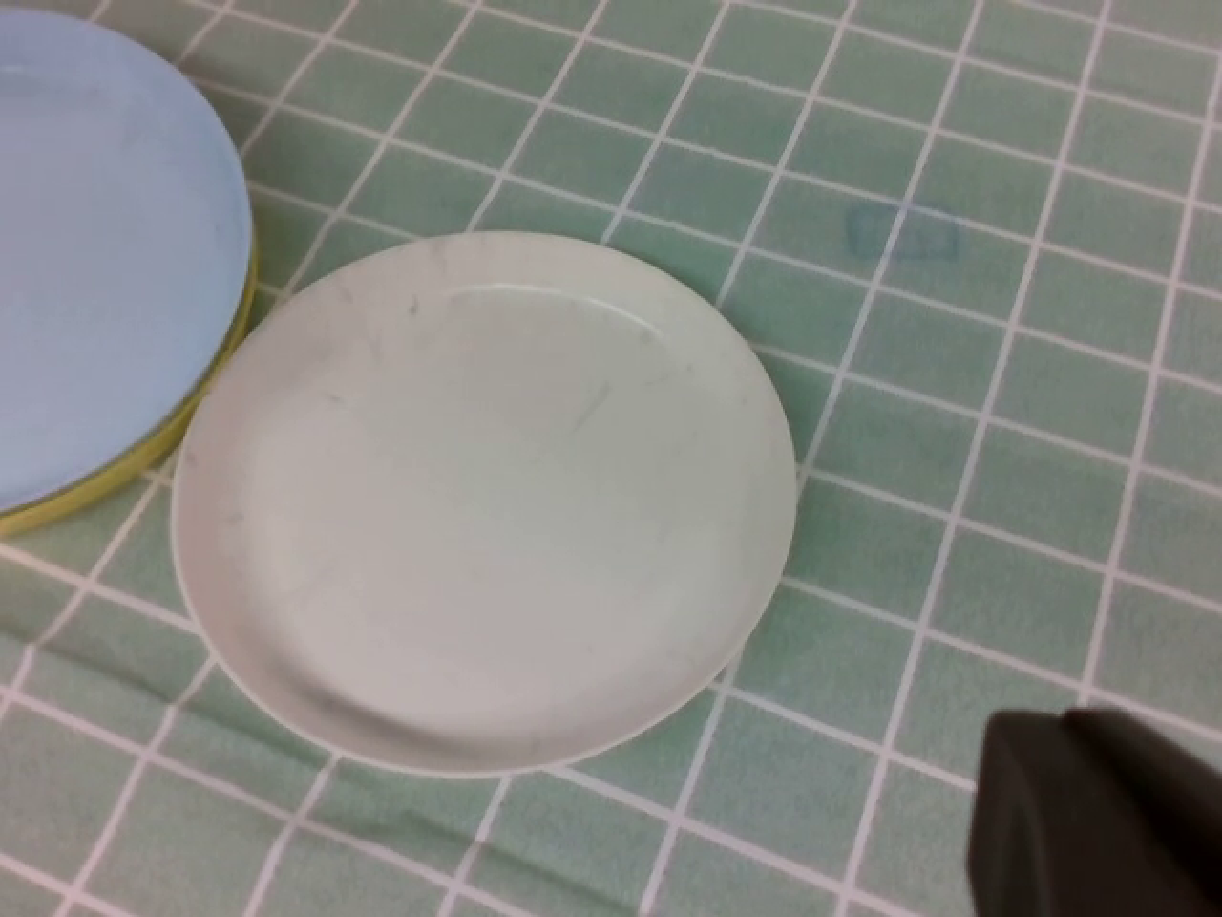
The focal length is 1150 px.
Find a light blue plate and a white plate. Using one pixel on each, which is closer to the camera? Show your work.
Light blue plate: pixel (125, 205), depth ≈ 43.0 cm
White plate: pixel (485, 497), depth ≈ 37.3 cm
Comparison: 37.3 < 43.0
Closer to the camera: white plate
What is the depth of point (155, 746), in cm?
33.6
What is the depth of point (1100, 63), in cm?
46.8
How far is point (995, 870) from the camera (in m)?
0.107
